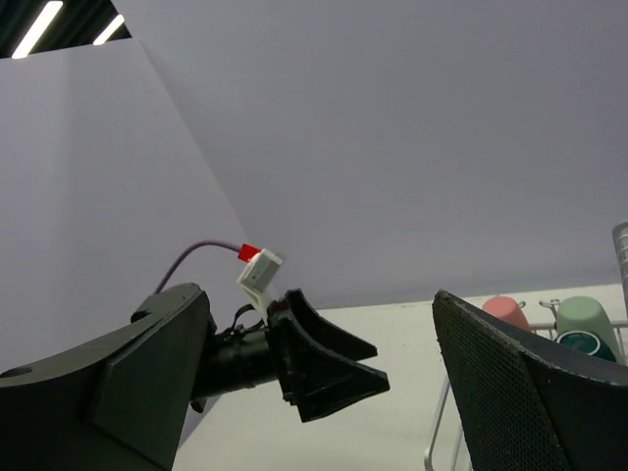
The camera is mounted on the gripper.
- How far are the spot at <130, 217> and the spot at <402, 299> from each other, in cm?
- about 73.9 cm
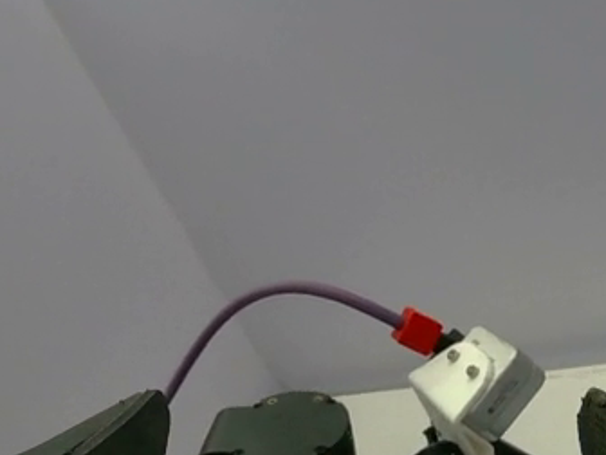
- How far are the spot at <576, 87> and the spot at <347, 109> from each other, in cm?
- about 29.6 cm
